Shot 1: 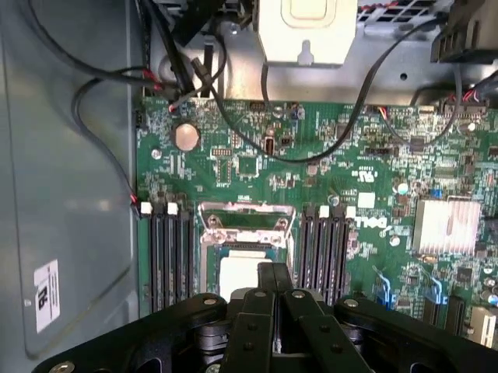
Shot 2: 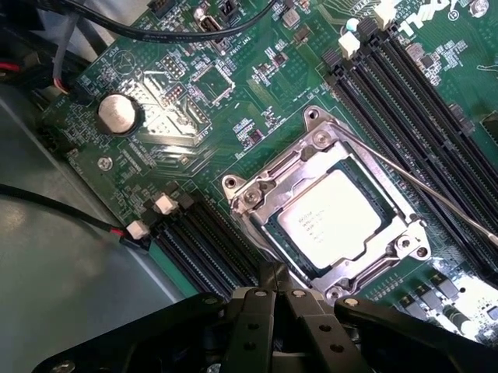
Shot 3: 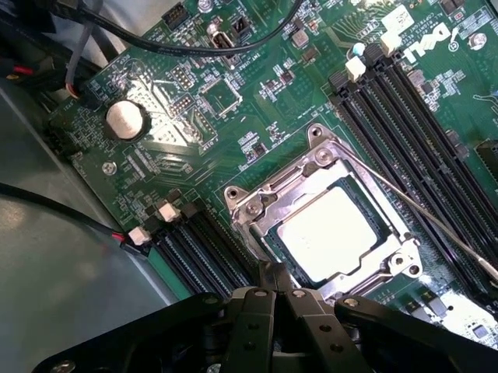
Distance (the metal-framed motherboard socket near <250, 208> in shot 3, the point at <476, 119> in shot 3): 127 mm
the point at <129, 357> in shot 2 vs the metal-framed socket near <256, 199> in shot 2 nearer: the point at <129, 357> in shot 2
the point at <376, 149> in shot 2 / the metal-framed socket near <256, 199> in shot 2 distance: 67 mm
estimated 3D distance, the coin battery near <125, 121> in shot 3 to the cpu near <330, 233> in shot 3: 123 mm
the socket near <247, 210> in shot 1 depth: 249 mm
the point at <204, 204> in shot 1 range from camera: 249 mm
